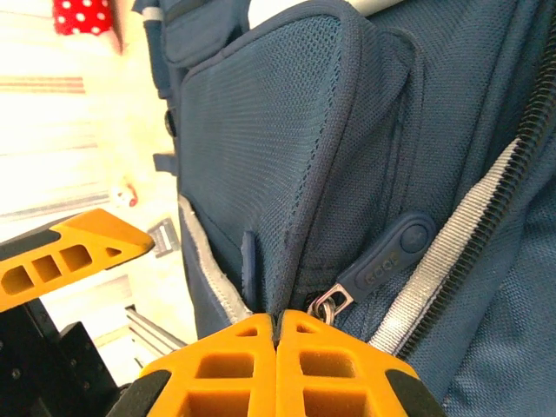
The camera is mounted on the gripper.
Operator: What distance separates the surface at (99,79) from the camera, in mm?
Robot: 562
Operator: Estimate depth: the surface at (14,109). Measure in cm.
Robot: 58.5
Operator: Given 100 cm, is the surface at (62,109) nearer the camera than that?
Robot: Yes.
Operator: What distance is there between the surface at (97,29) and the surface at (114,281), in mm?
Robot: 499
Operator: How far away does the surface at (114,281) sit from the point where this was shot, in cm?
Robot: 73.2
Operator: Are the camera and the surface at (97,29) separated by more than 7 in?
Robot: Yes.
